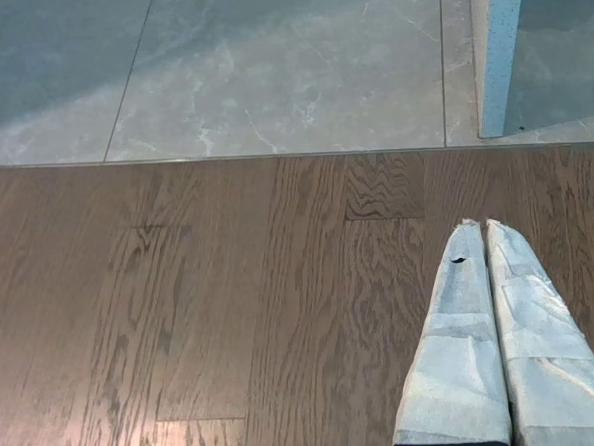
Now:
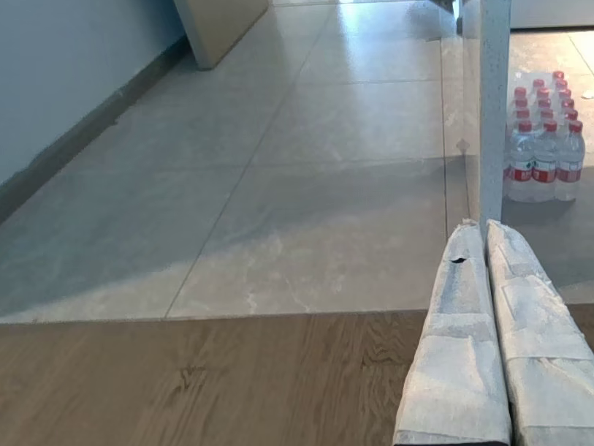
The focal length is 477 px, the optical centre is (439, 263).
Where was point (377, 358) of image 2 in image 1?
[362, 211]
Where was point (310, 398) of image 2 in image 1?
[289, 261]
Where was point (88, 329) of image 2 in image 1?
[15, 176]
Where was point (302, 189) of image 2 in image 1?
out of view
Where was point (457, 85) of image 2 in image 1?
out of view
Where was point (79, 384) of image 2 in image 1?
[22, 246]
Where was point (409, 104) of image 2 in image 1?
out of view
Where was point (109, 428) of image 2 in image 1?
[70, 295]
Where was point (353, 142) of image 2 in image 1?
out of view
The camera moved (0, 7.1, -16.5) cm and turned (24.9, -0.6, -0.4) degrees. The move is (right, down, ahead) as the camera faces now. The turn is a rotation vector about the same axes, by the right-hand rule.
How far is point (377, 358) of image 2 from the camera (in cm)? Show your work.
In image 1: (362, 211)
Lens distortion: small
With the camera's turn undone = (362, 211) rotated by (-24.9, 0.6, 0.4) degrees = (363, 424)
Disparity in y = 424 - 358 = 66 px
Pixels from centre = 424 - 263 = 161 px
Depth = (focal length × move down - pixels from centre × move ahead) / disparity = (477 × 7.1 - 161 × (-16.5)) / 66 = (3386.7 - (-2656.5)) / 66 = 6043.2 / 66 = 91.6 cm
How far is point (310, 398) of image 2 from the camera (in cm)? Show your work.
In image 1: (289, 261)
Lens distortion: small
With the camera's turn undone = (289, 261) rotated by (-24.9, 0.6, 0.4) degrees = (279, 480)
Disparity in y = 480 - 398 = 82 px
Pixels from centre = 480 - 263 = 217 px
Depth = (focal length × move down - pixels from centre × move ahead) / disparity = (477 × 7.1 - 217 × (-16.5)) / 82 = (3386.7 - (-3580.5)) / 82 = 6967.2 / 82 = 85.0 cm
